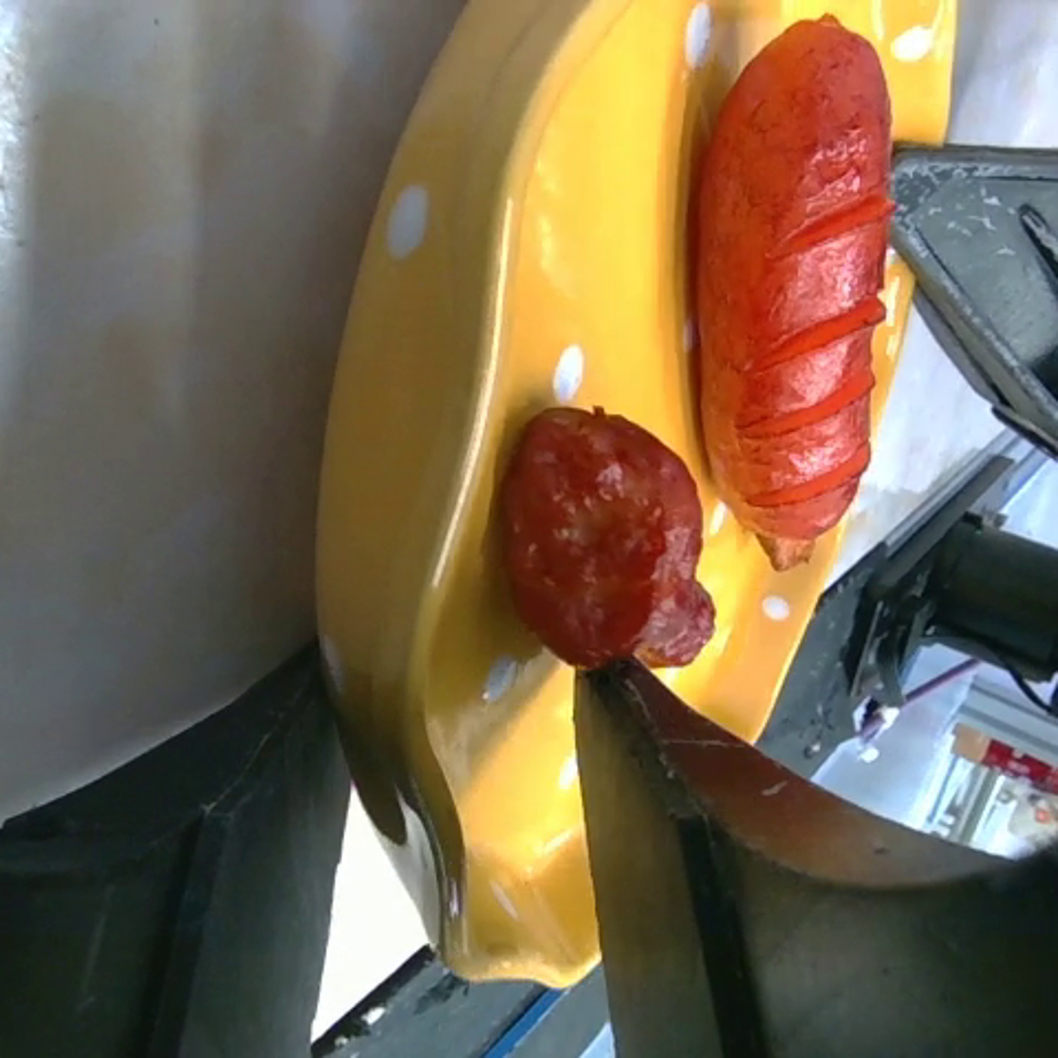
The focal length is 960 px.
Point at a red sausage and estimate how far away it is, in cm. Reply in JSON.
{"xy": [796, 164], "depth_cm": 13.6}
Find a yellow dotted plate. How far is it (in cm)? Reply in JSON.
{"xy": [510, 270], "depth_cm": 9.3}
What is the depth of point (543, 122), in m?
0.09
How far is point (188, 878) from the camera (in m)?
0.06
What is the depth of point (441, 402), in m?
0.10
